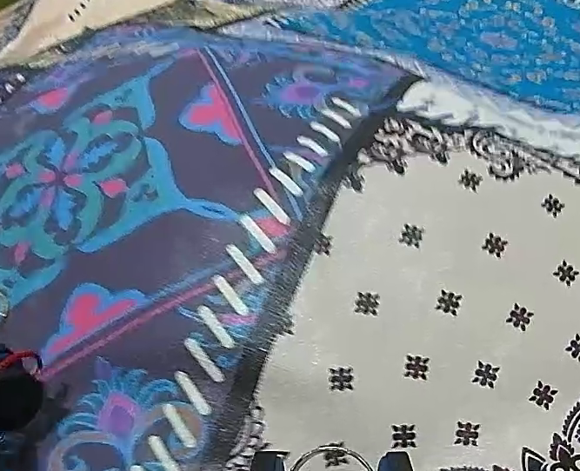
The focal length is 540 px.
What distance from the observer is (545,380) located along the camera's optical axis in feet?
0.415

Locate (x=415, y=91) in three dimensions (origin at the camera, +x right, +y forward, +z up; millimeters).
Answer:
(49, 210, 60)

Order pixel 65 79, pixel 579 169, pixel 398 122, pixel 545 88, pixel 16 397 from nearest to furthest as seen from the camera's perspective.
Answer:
pixel 16 397 < pixel 579 169 < pixel 398 122 < pixel 65 79 < pixel 545 88

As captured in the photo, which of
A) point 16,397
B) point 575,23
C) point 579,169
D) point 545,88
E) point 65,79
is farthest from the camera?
point 575,23

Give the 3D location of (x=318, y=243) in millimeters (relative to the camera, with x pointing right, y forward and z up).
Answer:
(8, 158, -2)

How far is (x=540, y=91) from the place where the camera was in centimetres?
30.0

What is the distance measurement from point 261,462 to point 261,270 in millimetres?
63

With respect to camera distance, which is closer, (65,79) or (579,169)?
(579,169)

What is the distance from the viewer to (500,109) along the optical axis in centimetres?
21.4

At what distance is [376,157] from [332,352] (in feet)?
0.216

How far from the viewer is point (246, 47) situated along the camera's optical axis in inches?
9.71

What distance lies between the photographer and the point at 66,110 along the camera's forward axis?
0.227m

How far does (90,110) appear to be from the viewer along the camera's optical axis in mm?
220

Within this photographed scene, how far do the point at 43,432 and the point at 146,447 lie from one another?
35 mm

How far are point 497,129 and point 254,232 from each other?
97mm

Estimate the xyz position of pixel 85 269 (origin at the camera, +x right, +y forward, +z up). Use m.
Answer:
(-0.068, 0.171, -0.009)

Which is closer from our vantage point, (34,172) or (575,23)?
(34,172)

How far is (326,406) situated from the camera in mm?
137

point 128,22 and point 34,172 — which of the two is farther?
point 128,22

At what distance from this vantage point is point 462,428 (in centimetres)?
12.5

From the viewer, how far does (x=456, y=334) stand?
138 millimetres

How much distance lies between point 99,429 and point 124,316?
0.116 feet

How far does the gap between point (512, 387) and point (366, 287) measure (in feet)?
0.161
